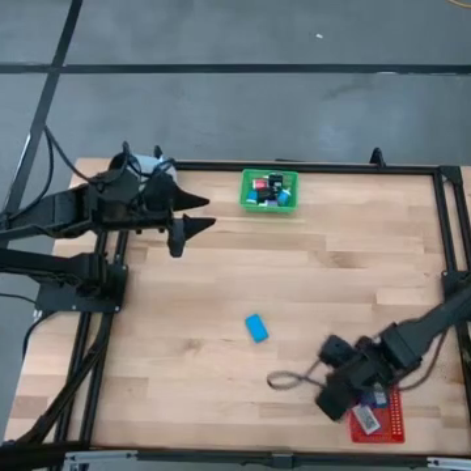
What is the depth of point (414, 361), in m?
0.661
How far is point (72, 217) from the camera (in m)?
0.675
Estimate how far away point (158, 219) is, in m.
0.741
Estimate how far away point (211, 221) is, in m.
0.784
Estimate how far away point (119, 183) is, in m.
0.649
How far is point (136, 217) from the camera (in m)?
0.722
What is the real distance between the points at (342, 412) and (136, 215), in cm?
51.0
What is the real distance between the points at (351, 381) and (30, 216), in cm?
58.8
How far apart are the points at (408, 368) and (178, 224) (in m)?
0.450
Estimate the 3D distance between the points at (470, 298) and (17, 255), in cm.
83.1
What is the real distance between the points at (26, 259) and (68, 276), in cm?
9.1
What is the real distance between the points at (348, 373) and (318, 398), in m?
0.119
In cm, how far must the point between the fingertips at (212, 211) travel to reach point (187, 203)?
5.2
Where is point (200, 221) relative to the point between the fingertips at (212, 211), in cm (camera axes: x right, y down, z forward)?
-1.4, 2.2, -4.8
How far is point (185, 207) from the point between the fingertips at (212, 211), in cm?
5.7
